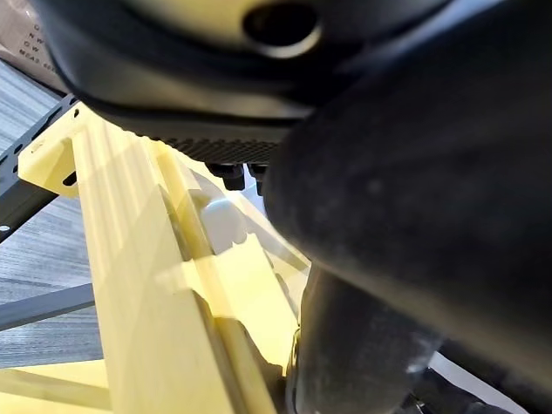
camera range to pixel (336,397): 61 millimeters
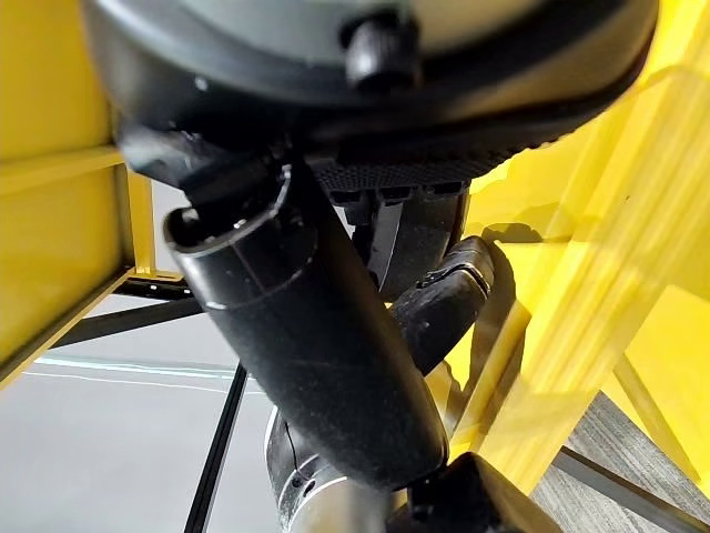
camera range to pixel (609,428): 674 millimeters
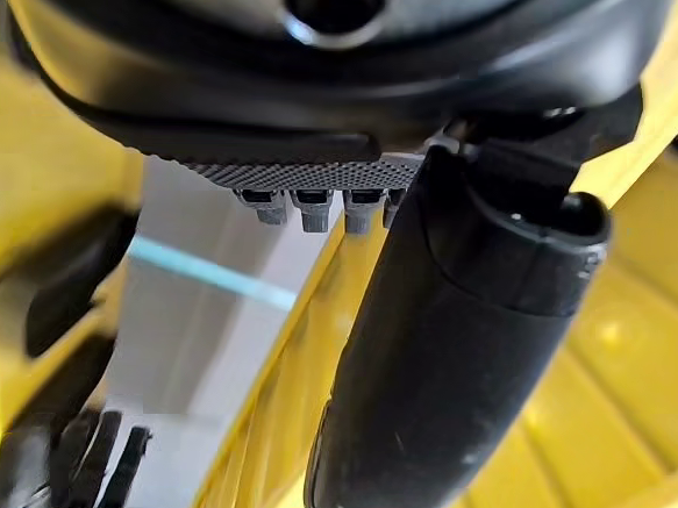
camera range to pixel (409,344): 66 millimeters
